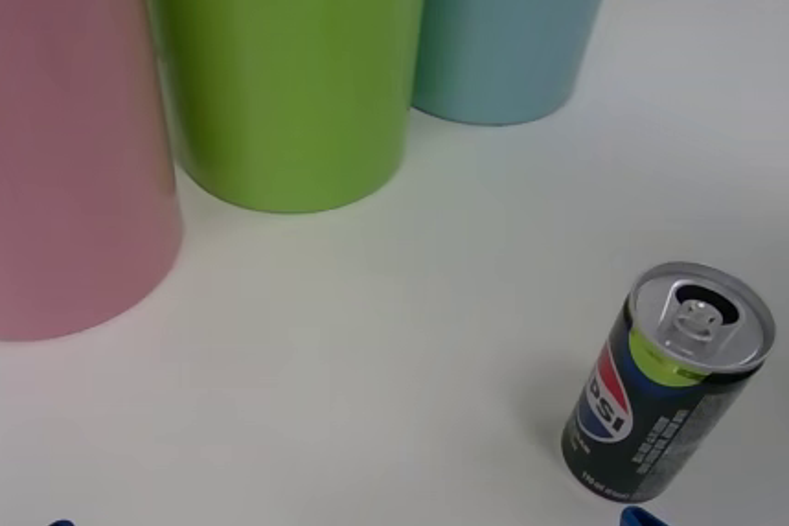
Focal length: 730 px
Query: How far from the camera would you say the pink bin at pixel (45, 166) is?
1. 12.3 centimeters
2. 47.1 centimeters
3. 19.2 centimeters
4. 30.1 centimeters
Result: 4.
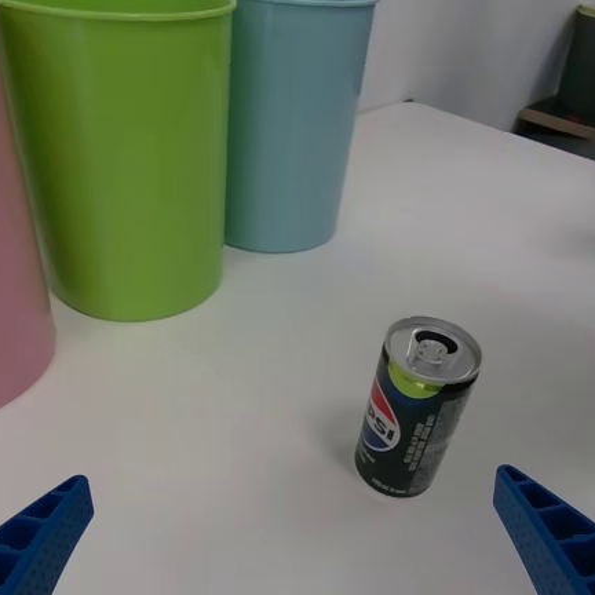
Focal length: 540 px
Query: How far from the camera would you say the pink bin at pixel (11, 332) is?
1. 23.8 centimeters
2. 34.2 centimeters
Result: 2.
